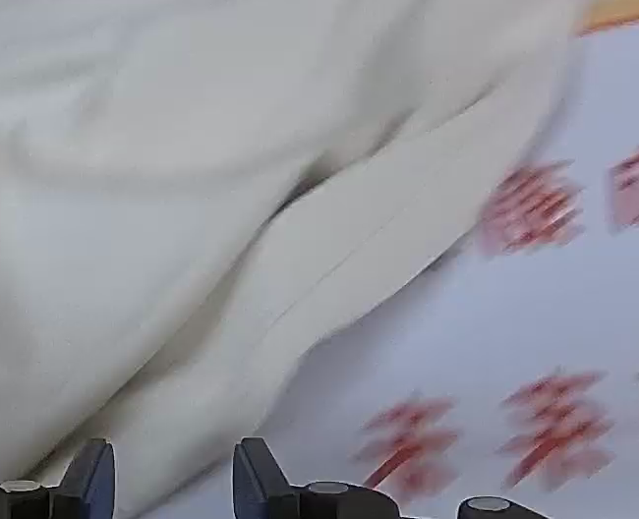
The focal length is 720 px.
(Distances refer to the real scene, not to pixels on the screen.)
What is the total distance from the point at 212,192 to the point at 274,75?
0.053m

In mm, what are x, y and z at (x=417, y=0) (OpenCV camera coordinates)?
(38, -93, 255)

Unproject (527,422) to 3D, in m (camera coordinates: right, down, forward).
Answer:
(0.050, 0.037, 0.167)

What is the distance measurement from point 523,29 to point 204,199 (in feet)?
0.396

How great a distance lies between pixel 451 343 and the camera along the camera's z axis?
0.185 metres

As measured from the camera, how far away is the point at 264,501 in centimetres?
9.8

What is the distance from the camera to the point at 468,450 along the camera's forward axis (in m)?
0.169

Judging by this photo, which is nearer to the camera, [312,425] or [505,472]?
[505,472]

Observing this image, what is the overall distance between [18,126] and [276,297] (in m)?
0.181

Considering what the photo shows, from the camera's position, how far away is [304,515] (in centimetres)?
9.6

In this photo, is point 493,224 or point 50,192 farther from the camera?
point 50,192

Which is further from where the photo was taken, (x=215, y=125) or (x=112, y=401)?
(x=215, y=125)

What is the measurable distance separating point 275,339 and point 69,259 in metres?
0.097

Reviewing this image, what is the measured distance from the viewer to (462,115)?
8.58 inches

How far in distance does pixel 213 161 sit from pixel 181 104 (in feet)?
0.129

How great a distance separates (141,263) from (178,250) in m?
0.014

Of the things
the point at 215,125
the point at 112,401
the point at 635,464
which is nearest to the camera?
the point at 635,464

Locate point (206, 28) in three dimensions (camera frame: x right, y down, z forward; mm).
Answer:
(-45, -98, 298)

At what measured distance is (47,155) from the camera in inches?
11.58

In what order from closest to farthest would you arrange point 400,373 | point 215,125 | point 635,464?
point 635,464 → point 400,373 → point 215,125

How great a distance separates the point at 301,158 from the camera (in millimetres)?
238

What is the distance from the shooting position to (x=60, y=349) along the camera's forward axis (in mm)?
234

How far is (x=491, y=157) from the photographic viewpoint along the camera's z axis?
0.673 ft
